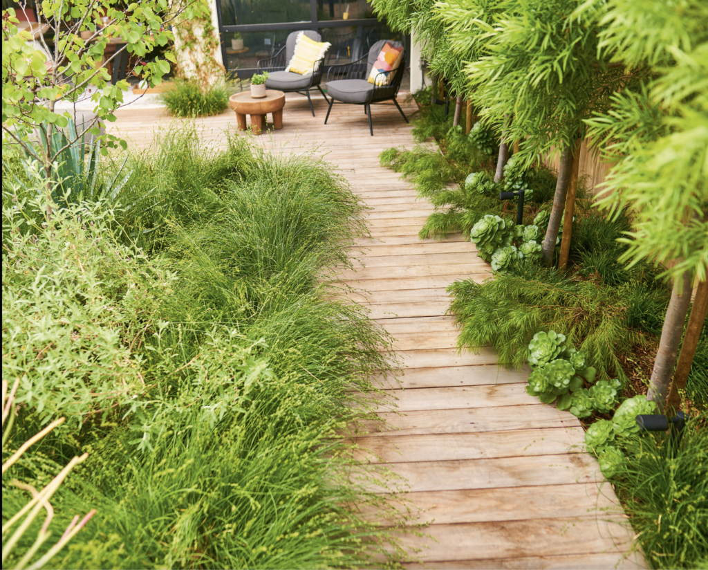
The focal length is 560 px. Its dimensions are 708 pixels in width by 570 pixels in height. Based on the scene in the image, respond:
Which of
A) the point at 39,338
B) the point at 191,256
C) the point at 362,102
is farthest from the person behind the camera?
the point at 362,102

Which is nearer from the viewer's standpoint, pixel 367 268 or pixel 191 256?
pixel 191 256

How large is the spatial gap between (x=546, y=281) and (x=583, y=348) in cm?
63

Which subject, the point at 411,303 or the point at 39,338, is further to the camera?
the point at 411,303

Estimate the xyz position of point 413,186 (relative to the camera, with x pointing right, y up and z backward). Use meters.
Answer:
(0.52, 0.86, -4.89)

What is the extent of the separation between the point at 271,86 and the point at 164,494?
6.57 m

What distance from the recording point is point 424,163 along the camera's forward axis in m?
4.97

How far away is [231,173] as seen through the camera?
4.26 metres

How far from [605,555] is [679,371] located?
0.78m

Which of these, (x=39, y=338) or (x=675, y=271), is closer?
(x=675, y=271)

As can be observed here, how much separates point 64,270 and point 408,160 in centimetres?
367

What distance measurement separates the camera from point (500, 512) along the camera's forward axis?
195cm

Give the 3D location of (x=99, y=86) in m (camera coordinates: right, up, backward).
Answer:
(-1.29, 1.01, -2.83)

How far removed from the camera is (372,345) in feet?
8.76

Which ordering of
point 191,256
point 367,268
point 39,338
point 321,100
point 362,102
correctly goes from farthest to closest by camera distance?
1. point 321,100
2. point 362,102
3. point 367,268
4. point 191,256
5. point 39,338

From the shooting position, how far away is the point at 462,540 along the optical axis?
186 centimetres

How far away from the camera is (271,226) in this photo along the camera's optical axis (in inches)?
127

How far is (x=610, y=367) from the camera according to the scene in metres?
2.55

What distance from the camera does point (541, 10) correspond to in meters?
1.80

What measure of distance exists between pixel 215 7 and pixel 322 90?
2129 millimetres

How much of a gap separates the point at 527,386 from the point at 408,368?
21.6 inches

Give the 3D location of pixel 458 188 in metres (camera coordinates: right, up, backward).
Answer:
(0.87, 0.81, -4.68)

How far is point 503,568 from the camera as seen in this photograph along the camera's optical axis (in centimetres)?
176
